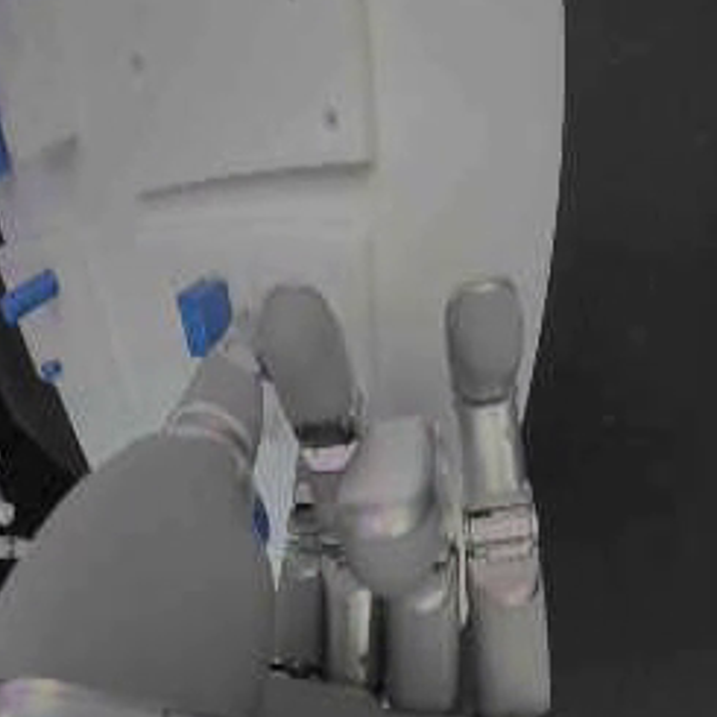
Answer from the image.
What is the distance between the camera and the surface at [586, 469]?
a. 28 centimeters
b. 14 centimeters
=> b.
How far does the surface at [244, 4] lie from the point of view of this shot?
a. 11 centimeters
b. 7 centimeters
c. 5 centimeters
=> a.
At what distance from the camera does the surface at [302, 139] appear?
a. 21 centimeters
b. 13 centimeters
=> b.
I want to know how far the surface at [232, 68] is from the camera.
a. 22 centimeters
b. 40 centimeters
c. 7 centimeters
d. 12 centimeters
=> d.
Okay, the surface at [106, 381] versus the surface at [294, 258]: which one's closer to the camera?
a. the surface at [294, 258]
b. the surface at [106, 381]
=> a.
